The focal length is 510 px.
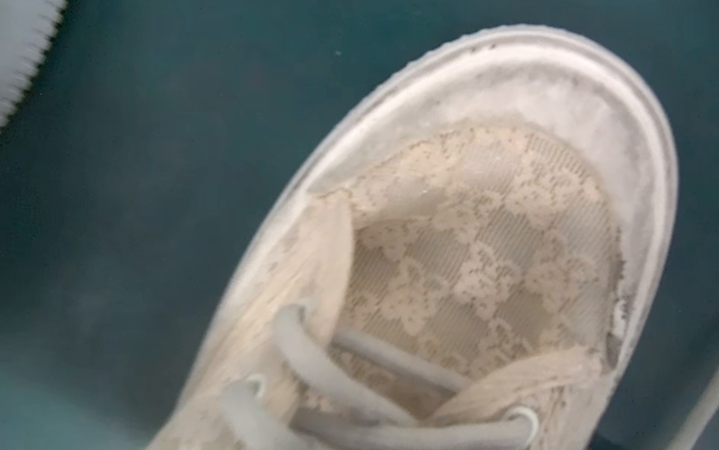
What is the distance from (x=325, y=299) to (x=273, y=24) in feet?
0.357

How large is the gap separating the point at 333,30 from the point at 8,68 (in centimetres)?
10.6

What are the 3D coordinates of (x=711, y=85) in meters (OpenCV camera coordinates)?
(0.112, -0.041, 0.151)

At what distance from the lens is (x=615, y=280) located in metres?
0.124

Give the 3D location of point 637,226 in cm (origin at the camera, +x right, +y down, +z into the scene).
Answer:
(7.3, 0.0, 12.7)

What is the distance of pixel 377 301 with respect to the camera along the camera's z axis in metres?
0.138

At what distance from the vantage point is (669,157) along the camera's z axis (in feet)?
0.439

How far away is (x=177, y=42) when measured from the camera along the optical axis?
0.619 feet

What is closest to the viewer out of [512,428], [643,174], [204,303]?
[512,428]

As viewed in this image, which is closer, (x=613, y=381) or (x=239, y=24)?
(x=613, y=381)

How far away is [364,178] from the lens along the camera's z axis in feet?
0.441

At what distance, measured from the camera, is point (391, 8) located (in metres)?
0.174

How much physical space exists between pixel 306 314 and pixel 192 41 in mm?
119

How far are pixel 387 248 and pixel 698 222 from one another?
9.9 centimetres

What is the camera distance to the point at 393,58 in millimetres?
172

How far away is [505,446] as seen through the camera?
10.3cm

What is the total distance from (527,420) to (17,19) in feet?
0.619

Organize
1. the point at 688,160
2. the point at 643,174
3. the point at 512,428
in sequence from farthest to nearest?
the point at 688,160
the point at 643,174
the point at 512,428

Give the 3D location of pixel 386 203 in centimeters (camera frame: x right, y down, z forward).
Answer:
(0.8, -0.5, 13.5)

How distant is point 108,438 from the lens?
184 mm

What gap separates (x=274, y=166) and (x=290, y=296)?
7.4 centimetres

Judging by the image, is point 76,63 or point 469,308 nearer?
point 469,308

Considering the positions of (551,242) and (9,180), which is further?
(9,180)
